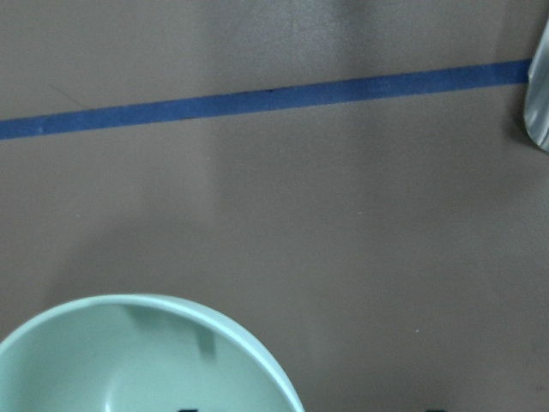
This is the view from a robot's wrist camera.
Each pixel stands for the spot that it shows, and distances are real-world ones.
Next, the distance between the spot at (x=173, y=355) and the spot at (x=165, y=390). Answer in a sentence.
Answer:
The segment joining the spot at (x=173, y=355) and the spot at (x=165, y=390) has a length of 1.8 centimetres.
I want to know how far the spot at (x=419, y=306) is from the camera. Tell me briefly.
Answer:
The spot at (x=419, y=306) is at a depth of 17.8 centimetres.
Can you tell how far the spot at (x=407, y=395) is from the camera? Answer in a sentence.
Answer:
The distance from the camera to the spot at (x=407, y=395) is 17.9 centimetres.
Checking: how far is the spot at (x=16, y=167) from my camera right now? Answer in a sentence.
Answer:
The estimated depth of the spot at (x=16, y=167) from the camera is 20.2 centimetres.
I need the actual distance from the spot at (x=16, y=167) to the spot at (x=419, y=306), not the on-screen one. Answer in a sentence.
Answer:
Between the spot at (x=16, y=167) and the spot at (x=419, y=306), the distance is 20.8 centimetres.
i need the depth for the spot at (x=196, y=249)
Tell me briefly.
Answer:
The depth at the spot at (x=196, y=249) is 19.0 centimetres.
